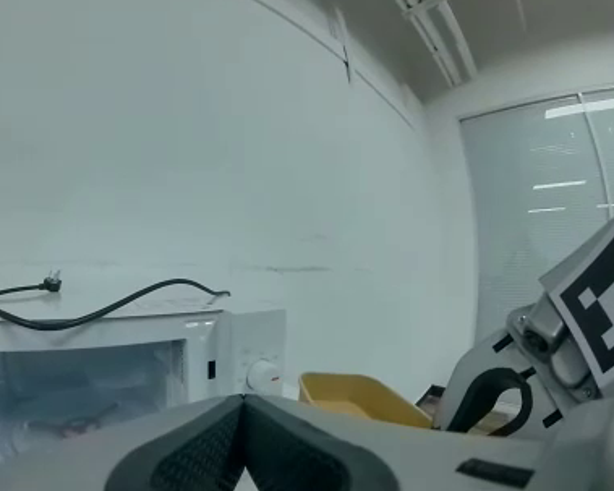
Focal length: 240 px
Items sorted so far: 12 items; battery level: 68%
[request] Given the surface at (261, 209) and the surface at (447, 198), return the one farther from the camera.
[reply] the surface at (447, 198)
[request] Relative to the camera, is the surface at (65, 203) nearer than the surface at (431, 333)?
[reply] yes
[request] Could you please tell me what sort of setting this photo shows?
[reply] An indoor room with white walls
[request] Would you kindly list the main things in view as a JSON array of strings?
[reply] ["white microwave", "black power cord with plug", "yellow bin", "dark gripper fingers", "robotic device with a black-and-white marker", "window with blinds"]
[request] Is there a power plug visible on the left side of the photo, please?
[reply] Yes, there is.
[request] depth from camera for the surface at (209, 375)
Give it in cm. A rough figure will do.
[reply] about 25 centimeters
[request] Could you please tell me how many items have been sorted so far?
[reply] 12 items
[request] how far away is the container at (360, 396) from the camera in this shot
Give it in cm. A rough figure will do.
[reply] about 28 centimeters
